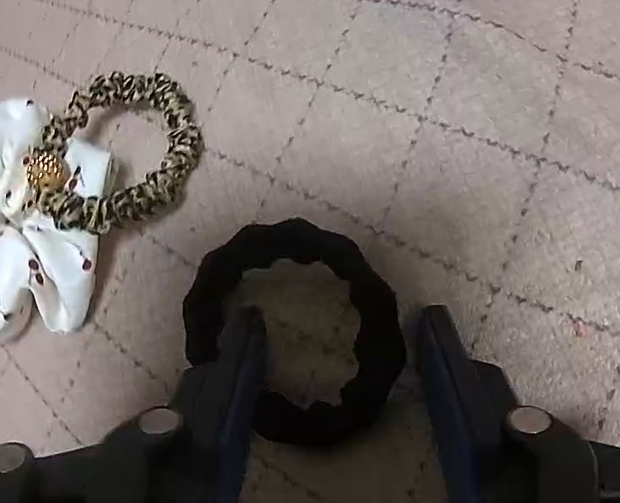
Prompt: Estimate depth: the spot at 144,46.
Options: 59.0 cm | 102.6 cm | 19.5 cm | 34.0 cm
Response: 19.5 cm

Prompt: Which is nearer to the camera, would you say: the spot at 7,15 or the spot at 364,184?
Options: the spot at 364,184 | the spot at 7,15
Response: the spot at 364,184

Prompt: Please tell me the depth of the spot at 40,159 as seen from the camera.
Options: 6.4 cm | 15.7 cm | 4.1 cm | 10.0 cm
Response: 15.7 cm

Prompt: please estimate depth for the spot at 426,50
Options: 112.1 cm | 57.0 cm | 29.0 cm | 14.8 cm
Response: 14.8 cm

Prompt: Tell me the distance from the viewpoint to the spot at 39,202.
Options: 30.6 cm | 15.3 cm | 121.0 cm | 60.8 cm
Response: 15.3 cm

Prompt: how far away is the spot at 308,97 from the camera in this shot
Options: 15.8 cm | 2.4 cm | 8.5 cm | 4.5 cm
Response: 15.8 cm

